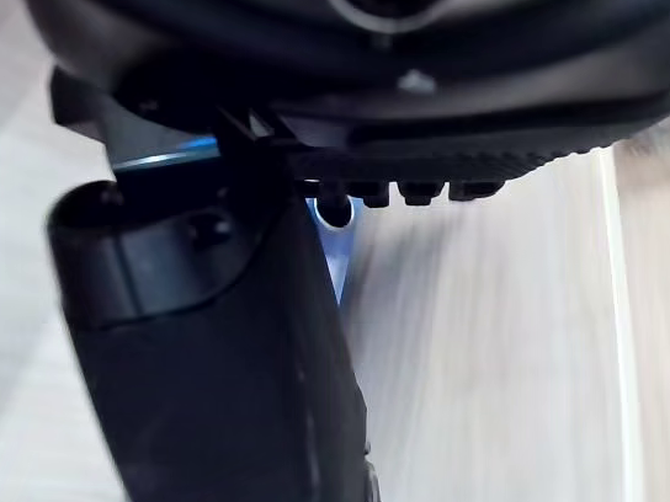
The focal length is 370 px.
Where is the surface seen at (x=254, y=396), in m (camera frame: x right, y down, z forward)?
(-0.012, 0.022, 0.055)

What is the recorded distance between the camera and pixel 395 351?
0.203 metres

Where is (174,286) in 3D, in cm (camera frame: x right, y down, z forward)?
(-2.1, 0.5, 5.0)

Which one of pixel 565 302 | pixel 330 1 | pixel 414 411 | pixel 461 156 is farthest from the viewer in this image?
pixel 414 411

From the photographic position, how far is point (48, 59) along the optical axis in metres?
0.318

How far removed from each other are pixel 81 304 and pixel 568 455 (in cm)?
15.4

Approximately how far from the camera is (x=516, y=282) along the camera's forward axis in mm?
170

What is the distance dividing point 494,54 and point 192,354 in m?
0.056

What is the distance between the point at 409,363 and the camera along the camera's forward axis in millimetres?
193

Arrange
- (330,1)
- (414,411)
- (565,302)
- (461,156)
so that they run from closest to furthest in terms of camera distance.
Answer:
(330,1)
(461,156)
(565,302)
(414,411)

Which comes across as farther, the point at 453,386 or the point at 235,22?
the point at 453,386

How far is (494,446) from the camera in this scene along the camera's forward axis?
0.472ft

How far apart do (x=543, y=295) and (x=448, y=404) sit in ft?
0.215

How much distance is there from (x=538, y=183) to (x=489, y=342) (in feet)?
0.281

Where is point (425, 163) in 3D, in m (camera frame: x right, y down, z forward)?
(0.018, -0.017, 0.071)

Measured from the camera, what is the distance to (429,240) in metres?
0.223

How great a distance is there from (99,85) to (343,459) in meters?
0.074

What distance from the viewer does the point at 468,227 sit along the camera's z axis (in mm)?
206

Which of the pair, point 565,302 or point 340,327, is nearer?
point 340,327

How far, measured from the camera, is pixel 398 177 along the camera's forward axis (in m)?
0.082

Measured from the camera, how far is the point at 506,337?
16.2cm

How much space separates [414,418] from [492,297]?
0.232ft
